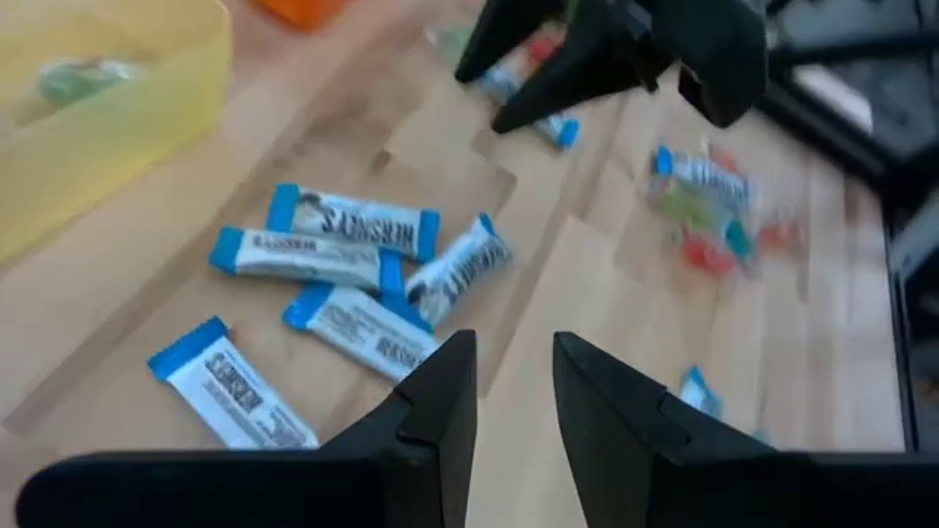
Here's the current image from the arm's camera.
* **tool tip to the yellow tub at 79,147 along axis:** 10 cm
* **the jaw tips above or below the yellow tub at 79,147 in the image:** below
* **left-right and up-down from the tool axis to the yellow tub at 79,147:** left: 18 cm, up: 4 cm
